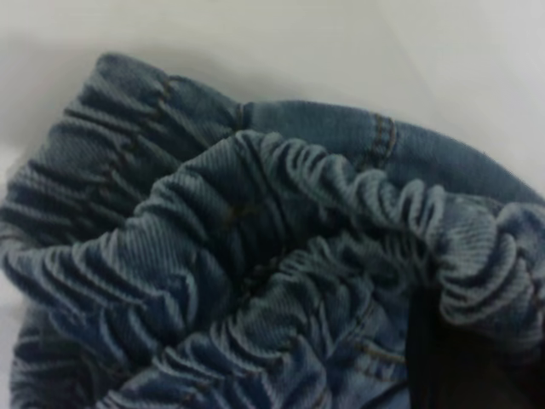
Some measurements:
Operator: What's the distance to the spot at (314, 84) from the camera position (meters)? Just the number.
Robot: 0.222
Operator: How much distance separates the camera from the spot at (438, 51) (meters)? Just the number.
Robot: 0.247
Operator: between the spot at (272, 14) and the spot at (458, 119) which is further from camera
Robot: spot at (458, 119)
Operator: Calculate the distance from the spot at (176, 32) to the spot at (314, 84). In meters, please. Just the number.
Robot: 0.061
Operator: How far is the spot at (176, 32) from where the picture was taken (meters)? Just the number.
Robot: 0.195
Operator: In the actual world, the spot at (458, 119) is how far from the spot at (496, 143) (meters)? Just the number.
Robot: 0.027
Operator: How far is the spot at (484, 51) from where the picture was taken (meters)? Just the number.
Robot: 0.257
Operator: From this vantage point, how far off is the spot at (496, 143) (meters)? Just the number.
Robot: 0.264
